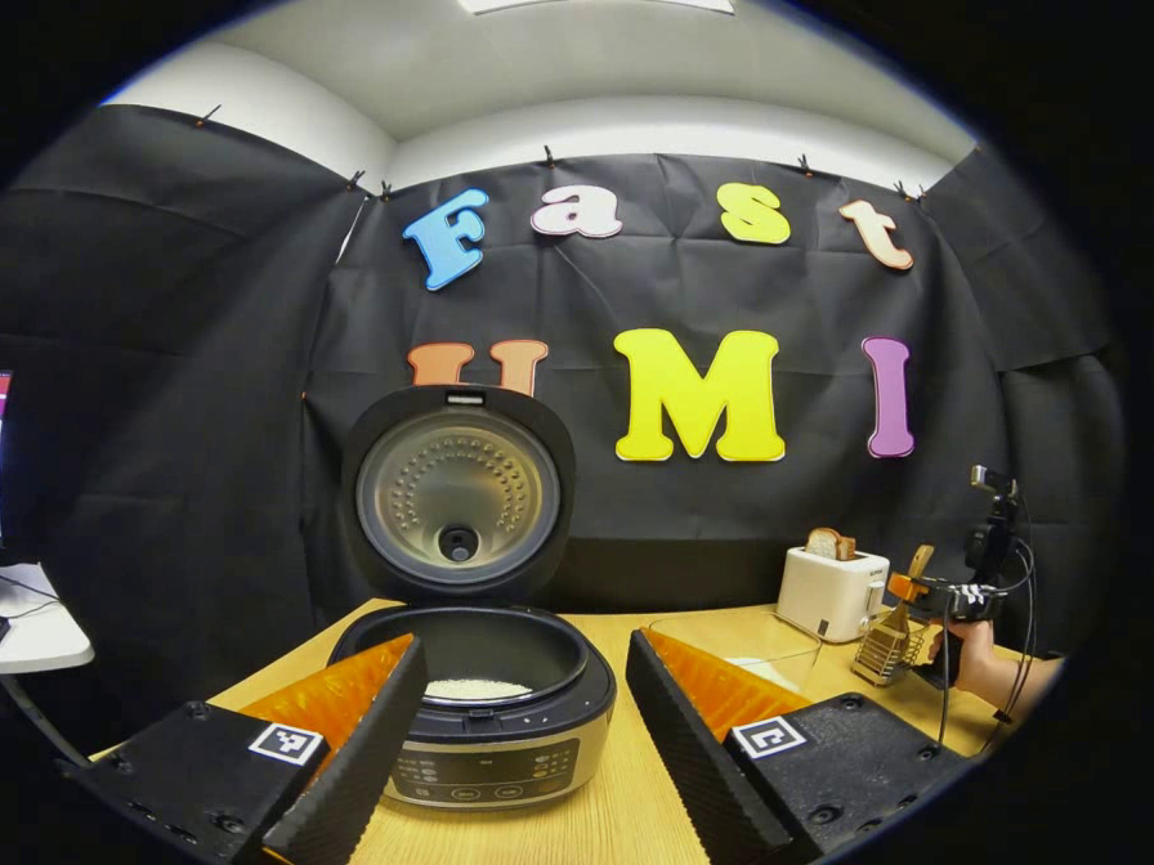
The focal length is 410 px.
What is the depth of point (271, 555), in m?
0.784
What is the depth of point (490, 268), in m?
0.862
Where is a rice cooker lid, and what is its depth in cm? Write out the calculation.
Location: (456, 480)
Edges: (341, 493), (572, 493)
Span in pixels = 572 − 341 = 231 px
True span ≈ 21.9 cm
Depth = focal length × true span / span in pixels = 410 × 21.9 / 231 = 38.9 cm
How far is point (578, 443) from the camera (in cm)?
78.9
